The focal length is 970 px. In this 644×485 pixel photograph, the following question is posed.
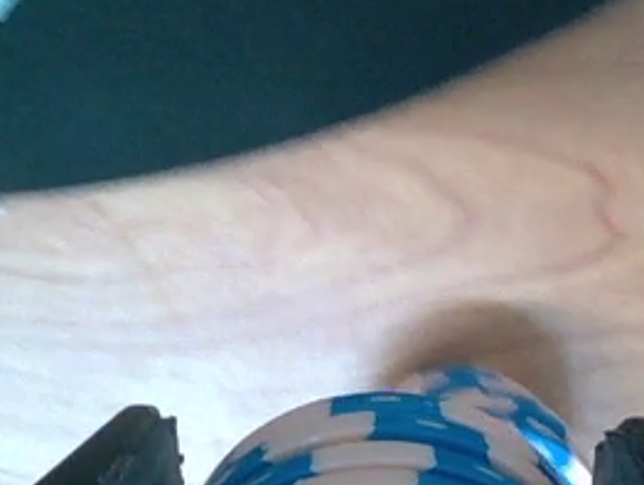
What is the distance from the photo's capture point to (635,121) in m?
0.174

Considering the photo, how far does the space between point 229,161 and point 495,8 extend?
57mm

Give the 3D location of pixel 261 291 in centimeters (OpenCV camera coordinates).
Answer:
(-1.1, 0.9, 18.8)

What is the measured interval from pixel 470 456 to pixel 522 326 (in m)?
0.106

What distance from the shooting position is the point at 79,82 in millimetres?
178

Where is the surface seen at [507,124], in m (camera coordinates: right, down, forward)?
(0.035, -0.022, 0.176)

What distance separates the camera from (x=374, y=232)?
0.184 metres

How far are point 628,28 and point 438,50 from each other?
35 millimetres

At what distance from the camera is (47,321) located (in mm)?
193

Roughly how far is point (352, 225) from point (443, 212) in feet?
0.057

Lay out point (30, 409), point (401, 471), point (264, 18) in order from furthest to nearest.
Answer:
point (30, 409)
point (264, 18)
point (401, 471)

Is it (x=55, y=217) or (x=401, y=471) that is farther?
(x=55, y=217)

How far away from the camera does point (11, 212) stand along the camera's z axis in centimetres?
18.7

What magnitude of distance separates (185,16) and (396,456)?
0.368ft

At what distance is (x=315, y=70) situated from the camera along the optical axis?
0.573 ft

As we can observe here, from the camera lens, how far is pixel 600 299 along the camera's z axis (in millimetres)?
184

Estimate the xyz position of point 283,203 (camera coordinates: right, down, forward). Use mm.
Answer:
(-7, -8, 183)

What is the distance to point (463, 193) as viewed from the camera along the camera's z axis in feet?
0.592

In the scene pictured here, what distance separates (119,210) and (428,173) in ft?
0.194

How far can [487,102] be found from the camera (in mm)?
175

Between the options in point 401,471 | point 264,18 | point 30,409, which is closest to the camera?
point 401,471

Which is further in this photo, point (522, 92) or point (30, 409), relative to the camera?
point (30, 409)
